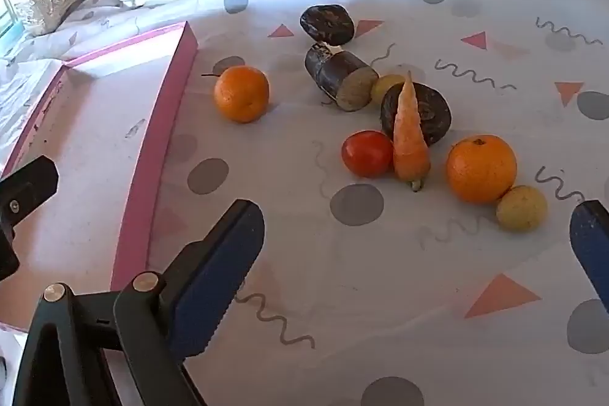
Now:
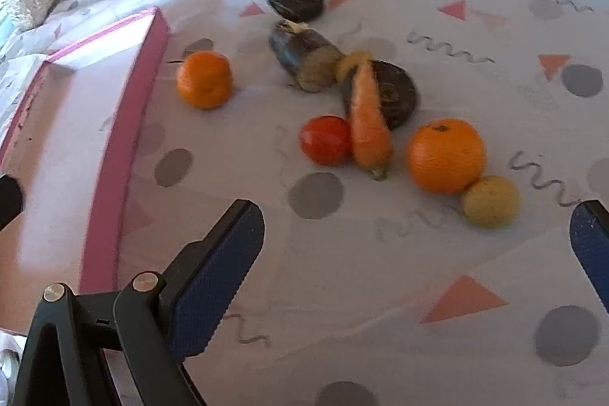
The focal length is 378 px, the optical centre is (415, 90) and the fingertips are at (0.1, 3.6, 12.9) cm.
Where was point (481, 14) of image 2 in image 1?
[501, 45]
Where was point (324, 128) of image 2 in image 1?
[366, 142]
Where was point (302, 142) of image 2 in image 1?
[345, 155]
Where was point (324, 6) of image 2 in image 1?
[354, 32]
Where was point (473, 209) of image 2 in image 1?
[507, 215]
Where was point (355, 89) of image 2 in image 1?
[398, 106]
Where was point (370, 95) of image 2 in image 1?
[412, 112]
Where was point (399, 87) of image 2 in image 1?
[434, 107]
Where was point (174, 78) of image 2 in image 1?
[207, 90]
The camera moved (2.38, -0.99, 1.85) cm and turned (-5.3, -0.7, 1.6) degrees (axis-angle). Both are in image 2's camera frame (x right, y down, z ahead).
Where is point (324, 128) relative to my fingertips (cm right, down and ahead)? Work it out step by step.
Match in image 1: (366, 142)
Lens distortion: small
Corrected for the turn = (366, 142) rotated by (5.3, 0.7, -1.6) degrees = (372, 108)
Shift in x = 372 − 324 = 48 px
Pixels from centre = 372 − 415 = -43 px
Depth = (focal length × move right − pixels from centre × move ahead) ÷ shift = (378 × 2.38 − (-43) × 1.85) ÷ 48 = (899.64 − (-79.55)) ÷ 48 = 979.19 ÷ 48 = 20.4 cm
Right of the camera ≈ -5.1 cm
Down from the camera ≈ 2.1 cm
From the fingertips = (right, down, depth) − fingertips = (-5.1, 2.1, 20.4) − (0.1, 3.6, 12.9) = (-5.2, -1.5, 7.5) cm
Would the fingertips close on that exact spot? no
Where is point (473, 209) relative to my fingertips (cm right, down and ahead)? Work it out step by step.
Match in image 1: (507, 215)
Lens distortion: too large to triangulate
Depth ≈ 16.6 cm
Right of the camera ≈ 2.6 cm
Down from the camera ≈ 5.5 cm
From the fingertips = (right, down, depth) − fingertips = (2.6, 5.5, 16.6) − (0.1, 3.6, 12.9) = (2.5, 1.9, 3.7) cm
Would the fingertips close on that exact spot? no
